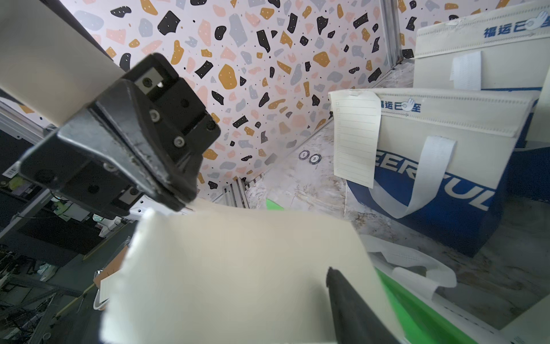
The camera sees the cream ruled receipt located at [356, 104] at a depth of 11 inches.
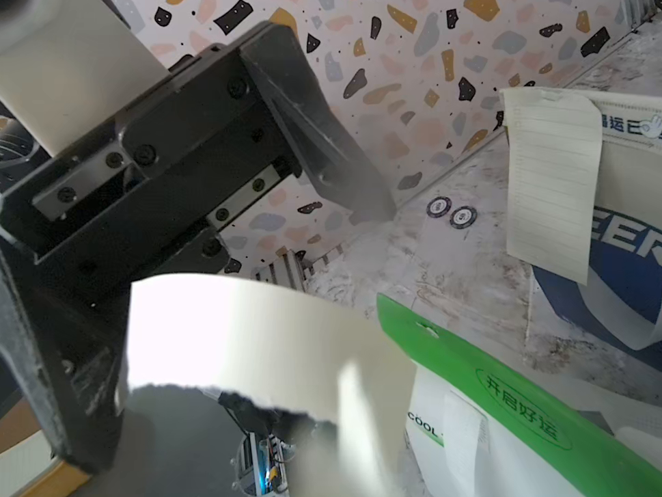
The camera sees the cream ruled receipt located at [554, 120] at a depth of 13 inches.
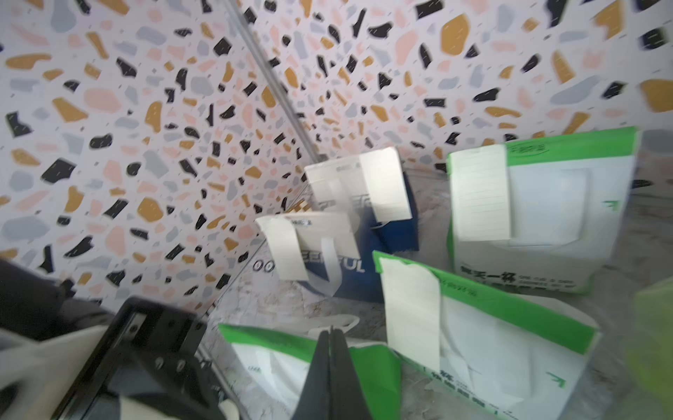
The camera sees the cream ruled receipt located at [480, 182] at a depth of 14 inches.
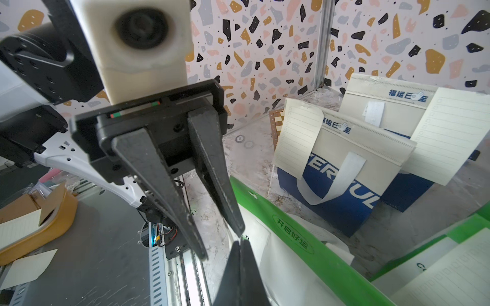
The camera sees the cream ruled receipt located at [303, 116] at a depth of 12 inches.
